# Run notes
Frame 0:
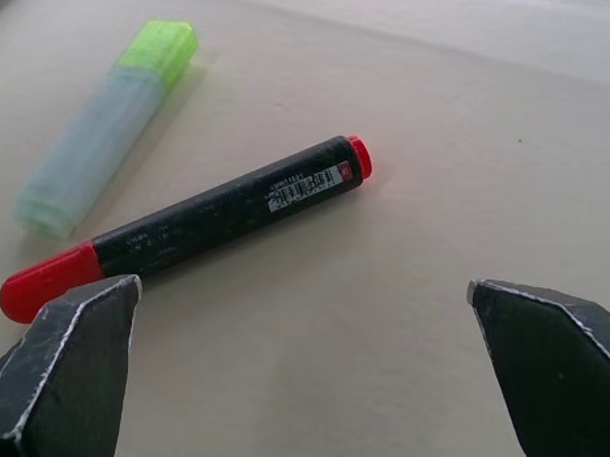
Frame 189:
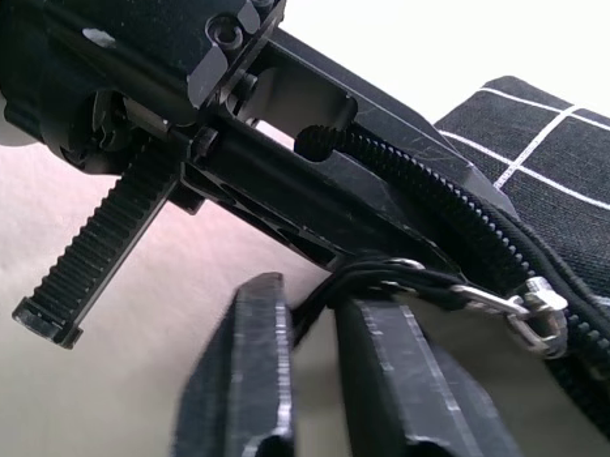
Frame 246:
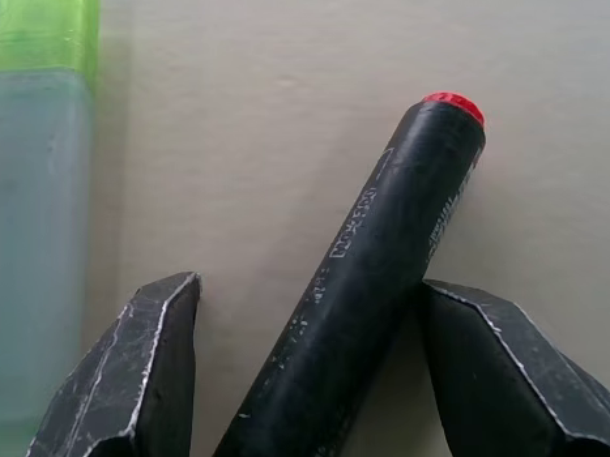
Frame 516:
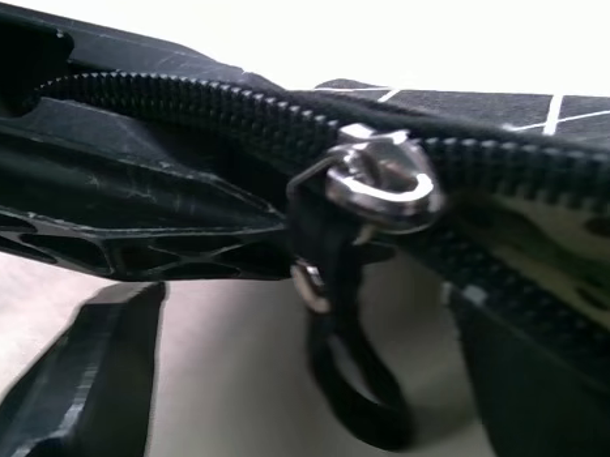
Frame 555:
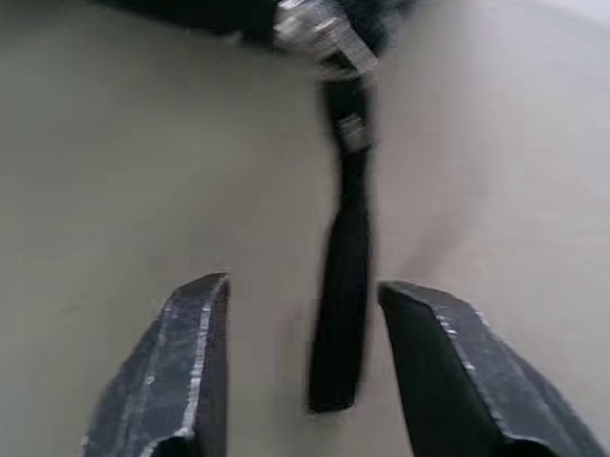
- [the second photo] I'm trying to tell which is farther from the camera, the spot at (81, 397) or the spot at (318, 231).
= spot at (81, 397)
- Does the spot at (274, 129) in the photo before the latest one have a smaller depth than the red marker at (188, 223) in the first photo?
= Yes.
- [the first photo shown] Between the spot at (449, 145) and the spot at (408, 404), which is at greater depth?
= spot at (449, 145)
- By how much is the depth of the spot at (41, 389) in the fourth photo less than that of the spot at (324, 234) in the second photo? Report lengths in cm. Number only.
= 3.5
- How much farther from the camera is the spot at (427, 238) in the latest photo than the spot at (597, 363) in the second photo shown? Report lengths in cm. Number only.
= 3.8
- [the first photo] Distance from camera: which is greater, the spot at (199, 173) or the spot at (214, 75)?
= spot at (214, 75)
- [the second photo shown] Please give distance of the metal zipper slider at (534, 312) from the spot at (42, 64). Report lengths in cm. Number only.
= 9.3
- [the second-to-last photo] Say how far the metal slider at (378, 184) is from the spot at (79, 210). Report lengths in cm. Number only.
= 4.0
